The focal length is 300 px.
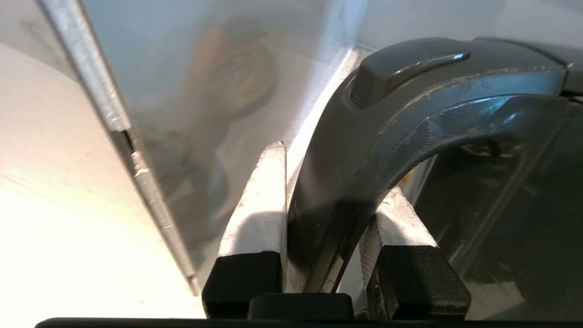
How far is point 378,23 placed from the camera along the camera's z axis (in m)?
0.432

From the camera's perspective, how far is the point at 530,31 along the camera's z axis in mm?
366
